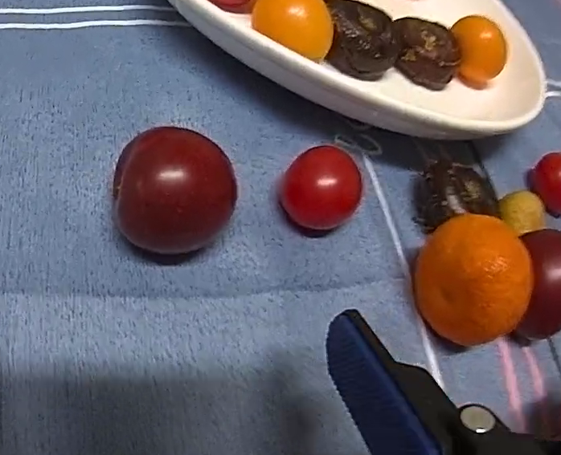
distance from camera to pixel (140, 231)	14 centimetres
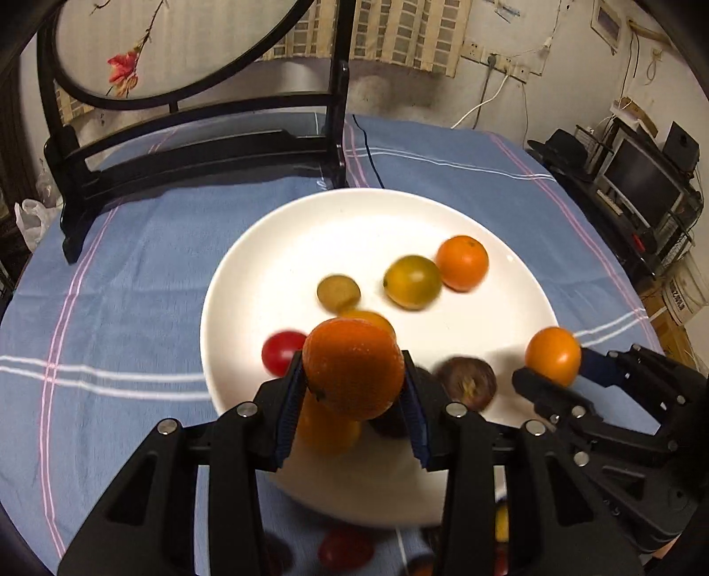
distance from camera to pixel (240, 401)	13 centimetres
